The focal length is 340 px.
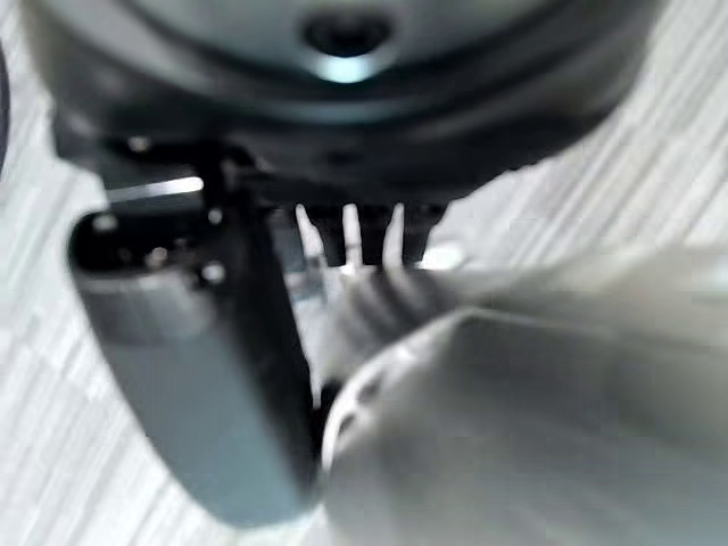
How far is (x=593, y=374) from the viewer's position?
4.79 inches

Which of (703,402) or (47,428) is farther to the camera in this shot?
(47,428)

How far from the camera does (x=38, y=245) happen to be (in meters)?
0.702

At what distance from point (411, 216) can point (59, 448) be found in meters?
0.940

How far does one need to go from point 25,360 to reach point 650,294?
3.365 feet

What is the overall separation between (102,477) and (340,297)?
81.0 centimetres

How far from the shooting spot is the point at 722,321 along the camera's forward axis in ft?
0.418

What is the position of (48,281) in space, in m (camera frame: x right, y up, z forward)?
(-0.640, 0.006, 0.698)

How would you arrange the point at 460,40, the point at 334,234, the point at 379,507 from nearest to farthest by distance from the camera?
the point at 460,40 < the point at 379,507 < the point at 334,234

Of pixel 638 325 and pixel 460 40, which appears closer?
pixel 460 40

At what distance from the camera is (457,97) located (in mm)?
46

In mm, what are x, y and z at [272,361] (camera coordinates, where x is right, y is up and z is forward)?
(-16, -13, 60)

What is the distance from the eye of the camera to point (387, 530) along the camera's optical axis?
0.289ft

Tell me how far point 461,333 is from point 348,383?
0.154ft

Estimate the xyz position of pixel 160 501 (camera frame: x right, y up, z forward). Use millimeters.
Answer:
(-384, -412, 653)

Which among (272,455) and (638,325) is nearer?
(272,455)

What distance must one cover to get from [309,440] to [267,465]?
0.012 meters

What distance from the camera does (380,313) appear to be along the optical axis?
0.125 m

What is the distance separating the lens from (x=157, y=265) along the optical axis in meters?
0.048

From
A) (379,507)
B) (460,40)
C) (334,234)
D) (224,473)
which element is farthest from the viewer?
(334,234)

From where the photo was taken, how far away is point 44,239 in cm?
69.7

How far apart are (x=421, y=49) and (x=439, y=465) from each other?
106 mm

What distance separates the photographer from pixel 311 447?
0.075 m
